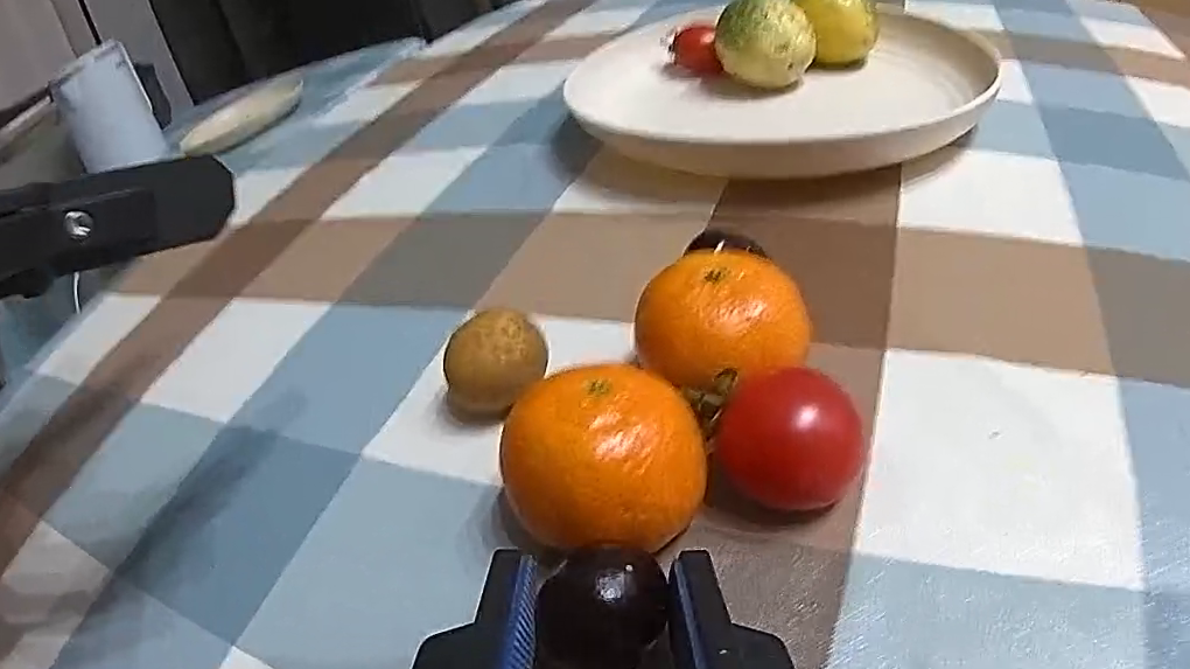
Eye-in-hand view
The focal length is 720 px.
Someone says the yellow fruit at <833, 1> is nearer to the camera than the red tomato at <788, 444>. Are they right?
no
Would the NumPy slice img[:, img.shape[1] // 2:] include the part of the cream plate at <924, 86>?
yes
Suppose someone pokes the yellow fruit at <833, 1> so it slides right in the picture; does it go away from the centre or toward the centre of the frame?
away from the centre
